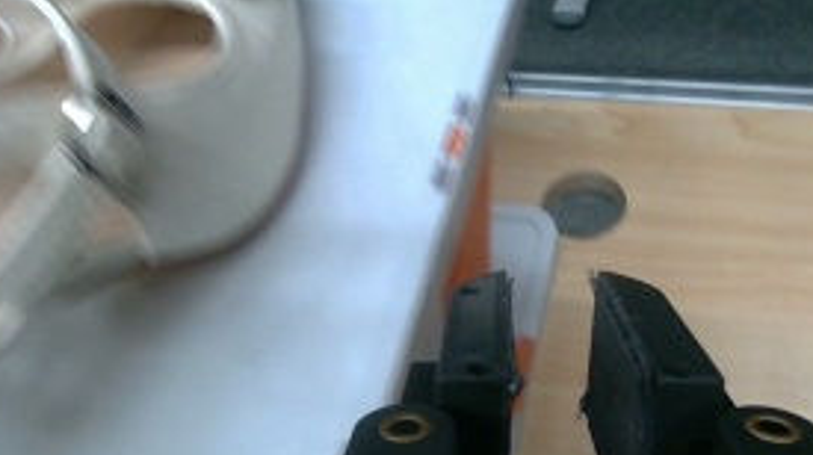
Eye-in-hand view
In camera depth, does carrying the round hole plug to the sandal take it farther from the lens or closer to the lens?
Closer
The round hole plug is the target. Which way does the sandal have to move in the image to reach it, right or left?
Right
Does the width of the round hole plug fall short of 0.8 inches? Reply YES or NO.
NO
